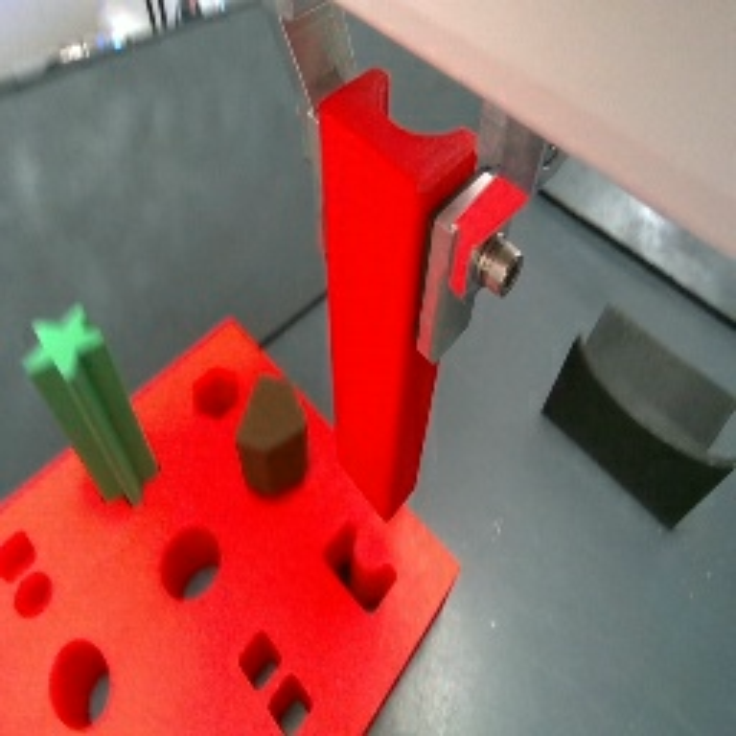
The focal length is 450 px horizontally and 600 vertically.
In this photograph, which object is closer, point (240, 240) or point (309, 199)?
point (240, 240)

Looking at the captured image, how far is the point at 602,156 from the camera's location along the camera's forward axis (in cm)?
6.9

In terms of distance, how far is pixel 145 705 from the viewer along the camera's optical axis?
23.4 centimetres

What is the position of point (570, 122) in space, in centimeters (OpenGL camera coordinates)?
(3.3, 2.9, -7.0)

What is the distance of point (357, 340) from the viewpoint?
0.534ft

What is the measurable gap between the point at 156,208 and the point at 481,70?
34.5cm

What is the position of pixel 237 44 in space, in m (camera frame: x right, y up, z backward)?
(-0.108, 0.218, -0.397)

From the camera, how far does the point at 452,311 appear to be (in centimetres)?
13.1

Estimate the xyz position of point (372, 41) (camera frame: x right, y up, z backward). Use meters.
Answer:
(0.014, 0.263, -0.475)

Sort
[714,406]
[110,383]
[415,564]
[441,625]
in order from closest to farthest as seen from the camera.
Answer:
[110,383], [415,564], [441,625], [714,406]

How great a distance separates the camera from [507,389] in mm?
413

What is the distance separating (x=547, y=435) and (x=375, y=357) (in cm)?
28.5

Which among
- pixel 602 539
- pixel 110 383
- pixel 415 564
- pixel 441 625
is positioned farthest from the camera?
pixel 602 539

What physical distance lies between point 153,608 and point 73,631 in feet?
0.141

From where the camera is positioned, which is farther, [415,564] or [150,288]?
[150,288]

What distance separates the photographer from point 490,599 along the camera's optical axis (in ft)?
1.051

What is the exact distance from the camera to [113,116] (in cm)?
34.3

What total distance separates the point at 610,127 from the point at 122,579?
29.2 centimetres

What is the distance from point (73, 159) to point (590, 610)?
0.451 m

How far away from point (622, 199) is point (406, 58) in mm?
276

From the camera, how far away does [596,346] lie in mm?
429

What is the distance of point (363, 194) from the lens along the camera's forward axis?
4.94 inches

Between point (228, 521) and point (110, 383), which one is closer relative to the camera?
point (110, 383)
